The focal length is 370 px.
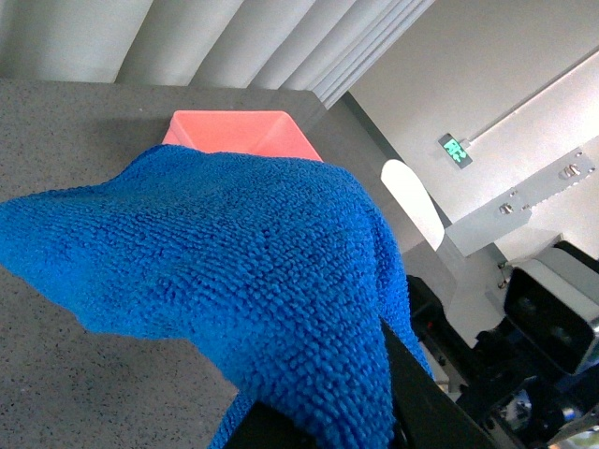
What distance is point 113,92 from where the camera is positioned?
54.0 centimetres

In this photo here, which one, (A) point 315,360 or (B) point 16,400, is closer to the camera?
(A) point 315,360

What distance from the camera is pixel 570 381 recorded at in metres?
0.19

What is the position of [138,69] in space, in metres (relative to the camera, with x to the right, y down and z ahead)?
(-0.261, -0.260, 0.600)

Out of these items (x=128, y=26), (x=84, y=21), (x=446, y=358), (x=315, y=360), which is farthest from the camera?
(x=128, y=26)

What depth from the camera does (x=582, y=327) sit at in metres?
0.17

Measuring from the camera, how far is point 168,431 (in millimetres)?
333

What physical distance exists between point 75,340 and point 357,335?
0.34 meters

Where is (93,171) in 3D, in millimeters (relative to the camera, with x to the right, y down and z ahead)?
(-243, -69, 437)

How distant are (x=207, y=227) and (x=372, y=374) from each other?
0.05 metres

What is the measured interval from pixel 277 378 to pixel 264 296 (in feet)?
0.05

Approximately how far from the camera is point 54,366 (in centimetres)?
30.4

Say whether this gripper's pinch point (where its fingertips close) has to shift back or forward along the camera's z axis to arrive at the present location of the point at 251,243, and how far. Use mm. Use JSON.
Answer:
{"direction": "back", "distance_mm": 24}

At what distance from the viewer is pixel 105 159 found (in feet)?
1.51

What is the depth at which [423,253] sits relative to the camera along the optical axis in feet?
3.16

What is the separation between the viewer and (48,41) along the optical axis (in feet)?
1.46

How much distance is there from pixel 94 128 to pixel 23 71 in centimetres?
10.5

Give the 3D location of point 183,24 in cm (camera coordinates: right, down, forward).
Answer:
(-17.2, -30.7, 55.4)

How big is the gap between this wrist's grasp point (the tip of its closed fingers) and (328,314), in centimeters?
3.6

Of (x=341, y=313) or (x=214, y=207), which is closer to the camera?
(x=341, y=313)

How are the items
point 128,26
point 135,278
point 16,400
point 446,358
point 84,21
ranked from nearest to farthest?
point 135,278, point 446,358, point 16,400, point 84,21, point 128,26

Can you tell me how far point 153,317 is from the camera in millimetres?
78

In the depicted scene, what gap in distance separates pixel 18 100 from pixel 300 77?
0.68 m

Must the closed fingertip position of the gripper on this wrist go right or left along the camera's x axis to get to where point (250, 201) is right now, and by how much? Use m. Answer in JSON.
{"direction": "left", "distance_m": 0.021}

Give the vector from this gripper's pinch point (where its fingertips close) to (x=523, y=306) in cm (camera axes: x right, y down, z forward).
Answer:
(10.9, 1.9, 9.3)

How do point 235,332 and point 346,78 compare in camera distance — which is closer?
point 235,332
